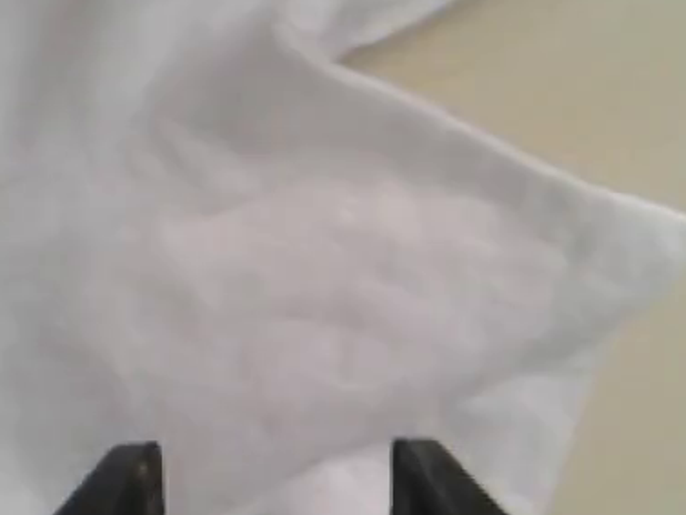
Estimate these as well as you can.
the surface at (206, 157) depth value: 199 mm.
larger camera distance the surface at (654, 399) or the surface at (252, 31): The surface at (654, 399).
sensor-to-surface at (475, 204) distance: 214 mm.
